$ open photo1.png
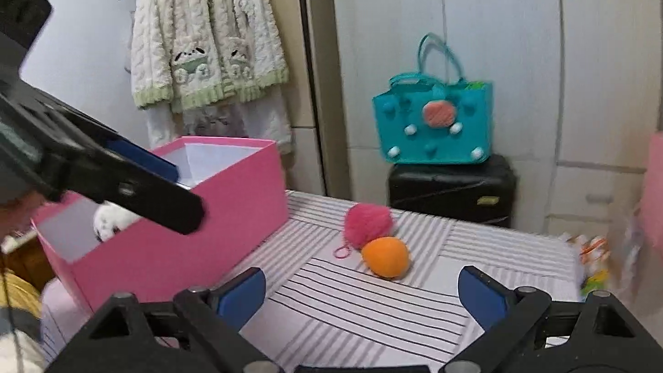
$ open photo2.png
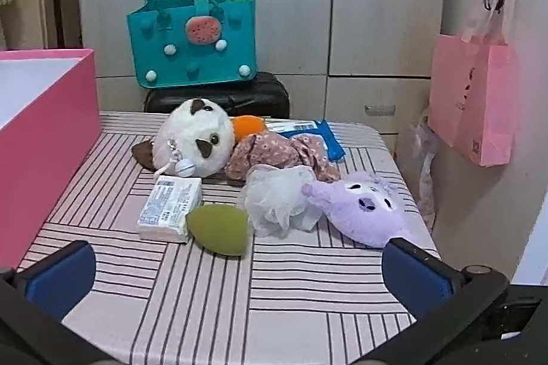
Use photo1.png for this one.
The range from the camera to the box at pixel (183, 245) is 29.8cm.
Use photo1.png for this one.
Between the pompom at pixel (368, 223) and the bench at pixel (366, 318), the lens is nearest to the bench.
